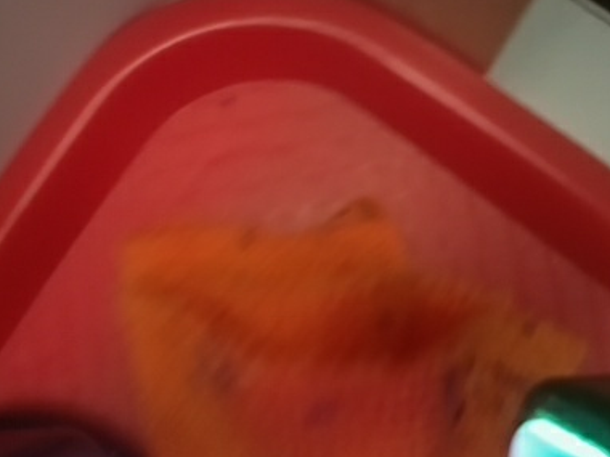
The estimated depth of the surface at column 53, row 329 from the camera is 12.8 cm.
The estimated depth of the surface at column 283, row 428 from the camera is 11.8 cm.
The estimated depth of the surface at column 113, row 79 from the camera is 11.8 cm.
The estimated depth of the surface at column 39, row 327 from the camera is 12.8 cm.
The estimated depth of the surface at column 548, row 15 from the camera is 13.6 cm.
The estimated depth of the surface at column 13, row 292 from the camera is 12.2 cm.
